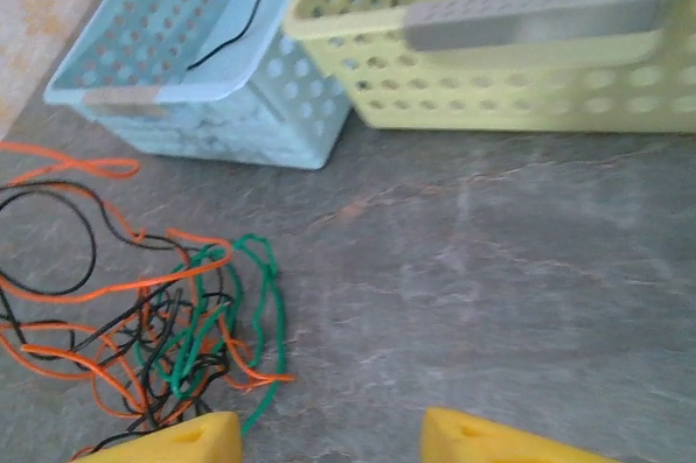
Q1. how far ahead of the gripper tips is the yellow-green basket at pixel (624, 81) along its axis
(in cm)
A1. approx. 10.9 cm

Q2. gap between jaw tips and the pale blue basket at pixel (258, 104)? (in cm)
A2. approx. 16.9 cm

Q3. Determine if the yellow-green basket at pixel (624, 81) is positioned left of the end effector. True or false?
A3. false

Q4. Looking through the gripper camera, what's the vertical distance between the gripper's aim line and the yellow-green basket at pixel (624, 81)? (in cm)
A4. 5.9 cm up

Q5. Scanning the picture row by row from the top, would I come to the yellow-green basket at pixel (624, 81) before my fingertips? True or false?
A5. true

